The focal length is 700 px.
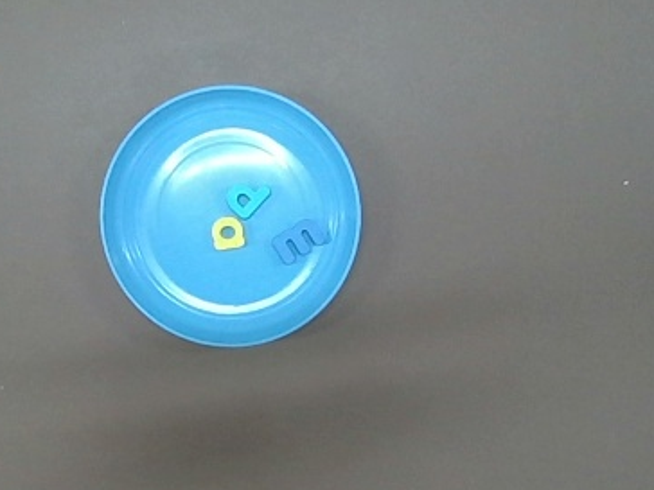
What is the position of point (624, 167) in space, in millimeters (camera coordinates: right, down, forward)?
(230, -59, 579)

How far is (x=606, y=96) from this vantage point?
573mm

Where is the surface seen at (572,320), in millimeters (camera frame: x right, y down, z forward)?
(195, 62, 585)

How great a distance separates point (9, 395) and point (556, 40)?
515mm

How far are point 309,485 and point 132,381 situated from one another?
0.563 ft

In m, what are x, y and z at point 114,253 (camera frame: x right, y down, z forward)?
(-0.163, 0.007, 0.520)

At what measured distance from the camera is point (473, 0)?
0.555 m

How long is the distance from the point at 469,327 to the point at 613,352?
0.120m

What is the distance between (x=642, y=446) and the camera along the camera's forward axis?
601 millimetres

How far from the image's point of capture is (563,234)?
0.578m

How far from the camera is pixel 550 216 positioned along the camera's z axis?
57.6 cm

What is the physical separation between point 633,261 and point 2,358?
0.514 metres

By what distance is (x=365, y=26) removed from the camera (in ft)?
1.796

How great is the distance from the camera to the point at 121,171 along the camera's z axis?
20.41 inches

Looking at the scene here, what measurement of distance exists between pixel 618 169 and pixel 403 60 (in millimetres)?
190

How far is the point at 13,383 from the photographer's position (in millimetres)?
538

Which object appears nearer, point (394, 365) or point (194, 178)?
point (194, 178)

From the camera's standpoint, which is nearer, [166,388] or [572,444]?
[166,388]

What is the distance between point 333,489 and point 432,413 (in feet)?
0.339

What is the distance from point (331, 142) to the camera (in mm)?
525

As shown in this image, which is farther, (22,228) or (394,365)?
(394,365)
